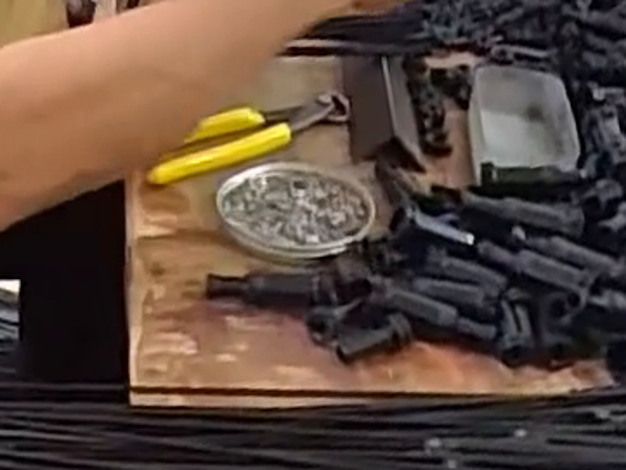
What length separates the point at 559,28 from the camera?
2.975 feet

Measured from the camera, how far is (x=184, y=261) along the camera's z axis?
638mm

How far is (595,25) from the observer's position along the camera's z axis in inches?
35.71

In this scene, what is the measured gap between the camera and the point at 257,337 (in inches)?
23.41

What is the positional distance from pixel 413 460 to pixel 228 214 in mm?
246

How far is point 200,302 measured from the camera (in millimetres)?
611

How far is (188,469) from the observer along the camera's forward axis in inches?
18.91

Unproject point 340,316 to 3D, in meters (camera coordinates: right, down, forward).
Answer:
(0.014, 0.042, 0.605)

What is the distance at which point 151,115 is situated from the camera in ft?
1.852

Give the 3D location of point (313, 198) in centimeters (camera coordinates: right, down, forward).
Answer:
(-0.1, -2.2, 69.6)

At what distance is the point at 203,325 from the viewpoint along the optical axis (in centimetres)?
60.0

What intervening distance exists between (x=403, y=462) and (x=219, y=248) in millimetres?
210

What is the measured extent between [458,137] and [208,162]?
18.0 centimetres

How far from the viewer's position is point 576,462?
472 millimetres

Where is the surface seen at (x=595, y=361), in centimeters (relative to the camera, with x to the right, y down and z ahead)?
(14.3, 6.3, 60.3)
